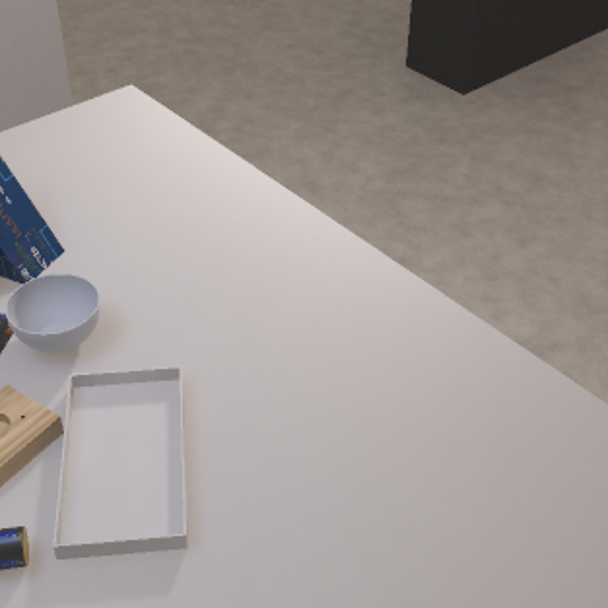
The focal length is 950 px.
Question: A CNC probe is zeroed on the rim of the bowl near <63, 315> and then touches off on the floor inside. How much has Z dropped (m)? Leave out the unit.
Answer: 0.047

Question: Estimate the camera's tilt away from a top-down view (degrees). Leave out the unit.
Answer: 49

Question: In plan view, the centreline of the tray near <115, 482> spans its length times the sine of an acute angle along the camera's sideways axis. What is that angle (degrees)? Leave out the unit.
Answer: 7

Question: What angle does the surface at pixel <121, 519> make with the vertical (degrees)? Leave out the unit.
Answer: 90

